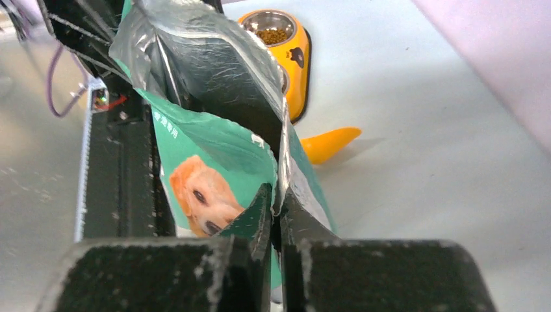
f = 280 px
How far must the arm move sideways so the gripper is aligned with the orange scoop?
That's 7.8 centimeters to the right.
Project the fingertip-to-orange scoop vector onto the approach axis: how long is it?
24.2 centimeters forward.
